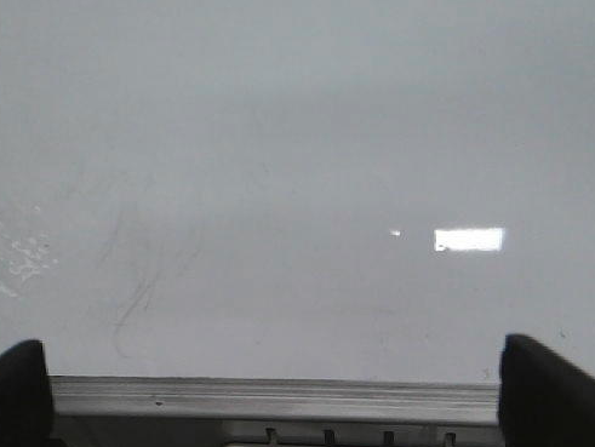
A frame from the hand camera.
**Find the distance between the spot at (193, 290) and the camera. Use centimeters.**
29.5 cm

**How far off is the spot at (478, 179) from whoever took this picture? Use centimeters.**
27.5 cm

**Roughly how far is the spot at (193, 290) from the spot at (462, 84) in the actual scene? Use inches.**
6.3 in

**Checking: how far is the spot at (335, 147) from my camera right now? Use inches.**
11.1 in

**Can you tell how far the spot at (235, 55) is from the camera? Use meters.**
0.282 m

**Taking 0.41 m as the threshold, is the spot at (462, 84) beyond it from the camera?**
No

